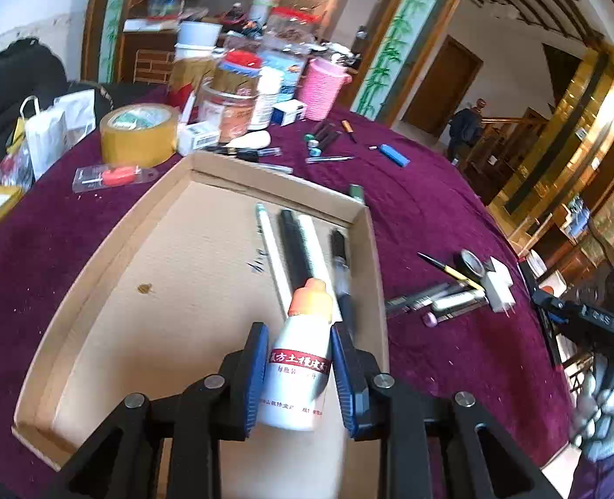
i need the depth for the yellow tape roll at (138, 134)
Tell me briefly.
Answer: Close to 24.4 cm.
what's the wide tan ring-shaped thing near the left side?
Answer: it's a roll of tape.
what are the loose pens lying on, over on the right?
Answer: a dark purple tablecloth
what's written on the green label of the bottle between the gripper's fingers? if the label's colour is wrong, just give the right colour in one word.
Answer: red
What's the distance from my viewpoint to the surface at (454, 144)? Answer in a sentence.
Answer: Its depth is about 291.0 cm.
